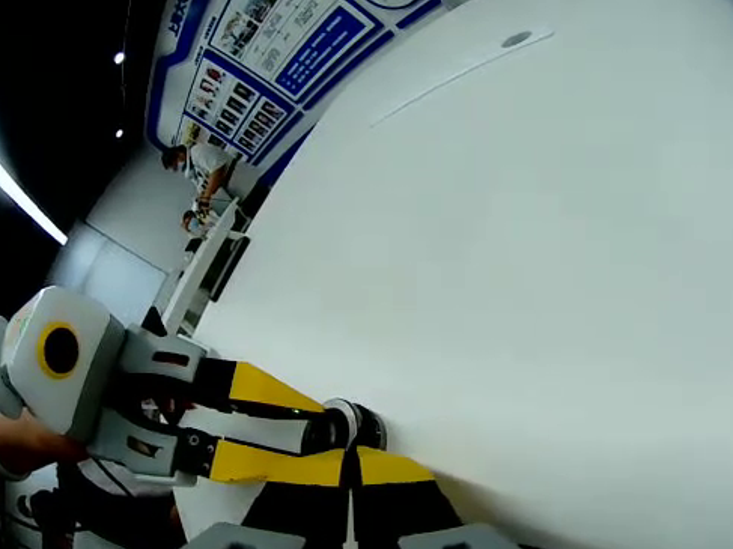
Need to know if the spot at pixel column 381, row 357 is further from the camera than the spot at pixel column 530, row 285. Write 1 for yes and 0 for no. 1
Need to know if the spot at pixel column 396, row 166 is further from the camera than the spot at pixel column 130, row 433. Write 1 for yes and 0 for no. 1
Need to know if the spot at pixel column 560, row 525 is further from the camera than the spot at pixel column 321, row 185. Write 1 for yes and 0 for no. 0
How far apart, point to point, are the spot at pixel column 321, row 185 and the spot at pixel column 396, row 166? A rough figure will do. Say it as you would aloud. eighteen centimetres
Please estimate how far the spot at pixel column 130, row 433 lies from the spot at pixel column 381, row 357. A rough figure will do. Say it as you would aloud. fourteen centimetres
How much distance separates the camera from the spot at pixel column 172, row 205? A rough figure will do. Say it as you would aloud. three hundred eighty-seven centimetres
